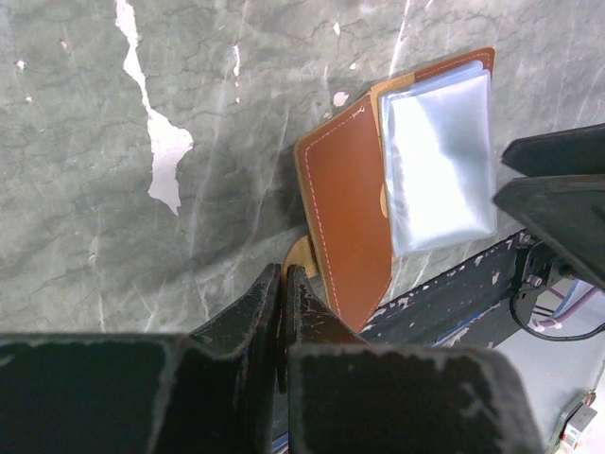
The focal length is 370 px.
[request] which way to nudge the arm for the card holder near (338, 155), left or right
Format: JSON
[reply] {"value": "right"}
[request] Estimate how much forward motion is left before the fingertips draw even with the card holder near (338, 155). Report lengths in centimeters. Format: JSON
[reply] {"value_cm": 3.4}
